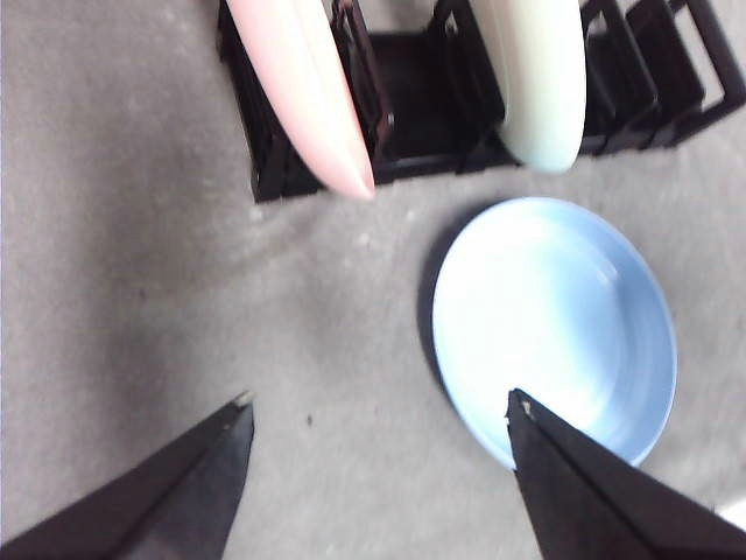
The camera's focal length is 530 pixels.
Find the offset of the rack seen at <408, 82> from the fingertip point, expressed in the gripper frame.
right: 0.019 meters / up: 0.071 meters / forward: 0.333 meters
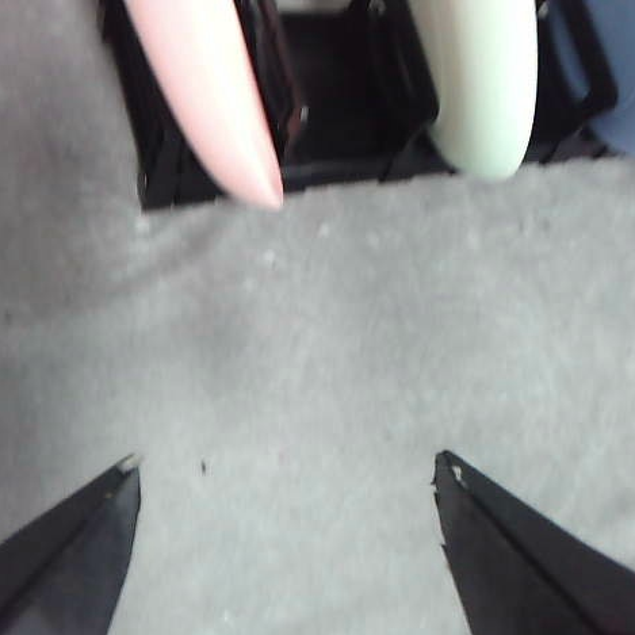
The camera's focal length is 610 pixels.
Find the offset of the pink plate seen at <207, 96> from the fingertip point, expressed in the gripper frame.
left: 0.032 meters / up: 0.070 meters / forward: 0.148 meters
